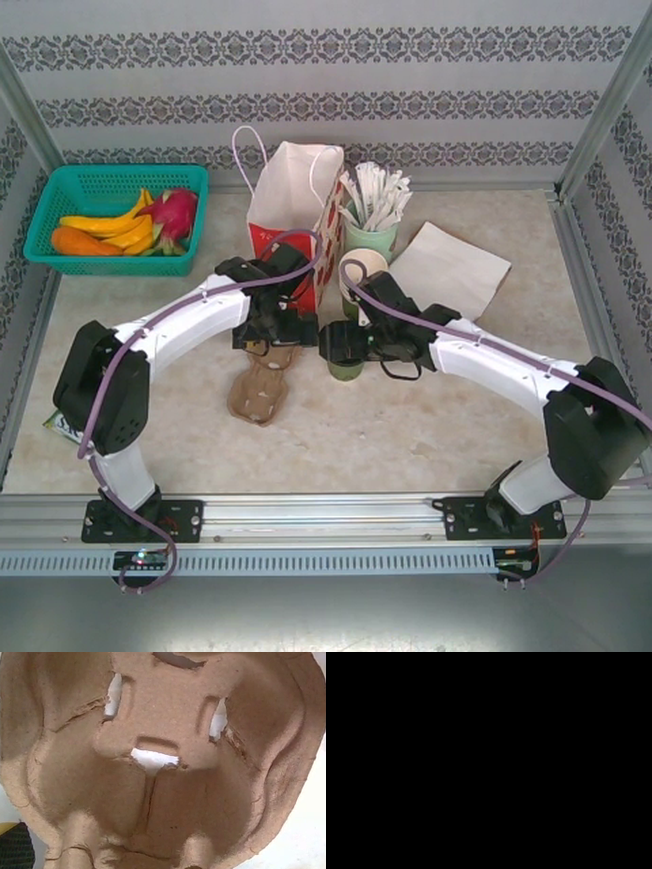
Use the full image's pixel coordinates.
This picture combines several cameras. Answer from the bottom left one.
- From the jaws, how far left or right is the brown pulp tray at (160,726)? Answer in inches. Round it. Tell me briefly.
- 1 inch to the left.
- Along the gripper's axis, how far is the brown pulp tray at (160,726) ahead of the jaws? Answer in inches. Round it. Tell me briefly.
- Roughly 3 inches ahead of the tips.
